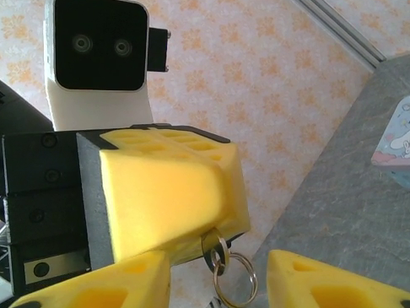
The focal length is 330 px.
1. What's the camera's distance to the key at (215, 246) in millimeters?
about 93 mm
2. In this picture, how far from the camera is point (320, 105) in millimeters?
about 826 mm
3. Find which of point (109, 202) and point (273, 94) lies farther from the camera.
point (273, 94)
4. What margin of depth does point (305, 186) have over point (73, 286) in millimeters?
about 677 mm
5. How much distance separates the camera from point (248, 142) in millimeters?
about 799 mm
